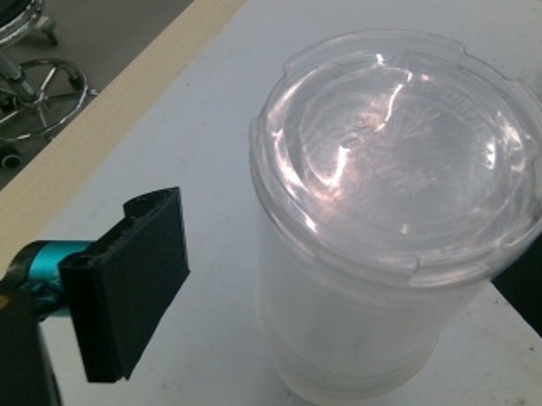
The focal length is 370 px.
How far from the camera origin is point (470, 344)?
206 millimetres

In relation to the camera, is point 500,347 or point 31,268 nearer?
point 31,268

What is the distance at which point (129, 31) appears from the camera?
1.42m

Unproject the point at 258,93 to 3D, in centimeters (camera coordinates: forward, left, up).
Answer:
(32.4, 1.1, 9.6)

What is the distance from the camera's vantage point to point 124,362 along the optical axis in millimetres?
73

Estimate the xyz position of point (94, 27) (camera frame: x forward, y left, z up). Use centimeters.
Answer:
(144.8, 66.9, 66.7)

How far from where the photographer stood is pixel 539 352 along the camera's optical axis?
0.658ft

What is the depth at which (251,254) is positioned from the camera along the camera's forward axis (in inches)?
9.72

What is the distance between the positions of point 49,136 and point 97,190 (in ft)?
3.00

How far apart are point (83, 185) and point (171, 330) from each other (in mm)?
136

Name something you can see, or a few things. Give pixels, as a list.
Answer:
- clear lid (403, 159)

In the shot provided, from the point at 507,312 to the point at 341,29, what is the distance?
295 mm

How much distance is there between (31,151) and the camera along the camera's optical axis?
43.80 inches

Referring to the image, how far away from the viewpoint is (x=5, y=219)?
0.995ft

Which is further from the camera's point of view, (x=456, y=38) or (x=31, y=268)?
(x=456, y=38)

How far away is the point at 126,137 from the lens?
0.31 m

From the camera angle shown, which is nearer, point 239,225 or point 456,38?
point 239,225

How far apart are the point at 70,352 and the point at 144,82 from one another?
0.833 ft
